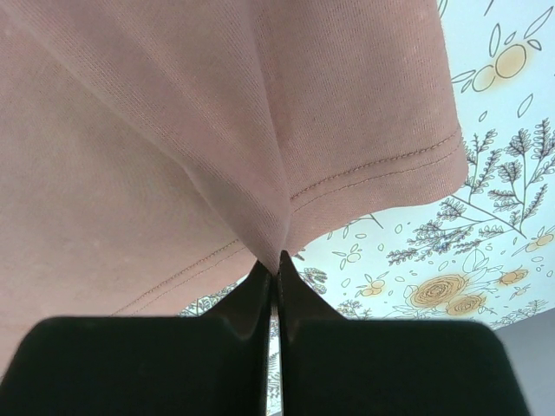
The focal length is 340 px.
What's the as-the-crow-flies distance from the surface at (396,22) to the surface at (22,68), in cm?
11.0 centimeters
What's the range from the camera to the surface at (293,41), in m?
0.102 meters
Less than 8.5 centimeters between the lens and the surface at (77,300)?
No
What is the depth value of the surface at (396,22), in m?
0.098 meters
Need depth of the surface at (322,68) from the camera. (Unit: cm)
10.9 centimeters
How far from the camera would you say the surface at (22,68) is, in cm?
9.9 centimeters
